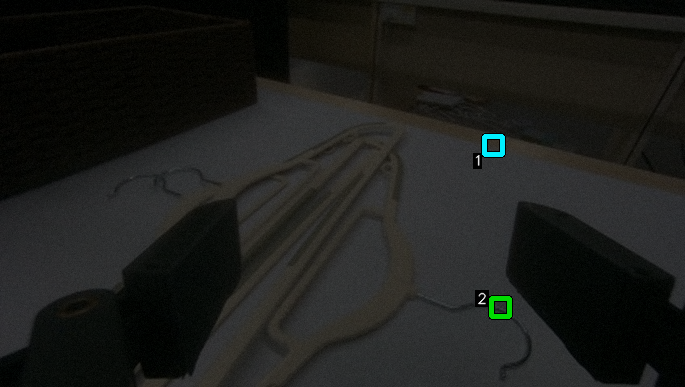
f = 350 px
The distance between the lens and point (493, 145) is 17.6 inches.
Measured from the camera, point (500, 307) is 9.4 inches away.
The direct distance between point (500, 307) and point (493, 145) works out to 10.4 inches.
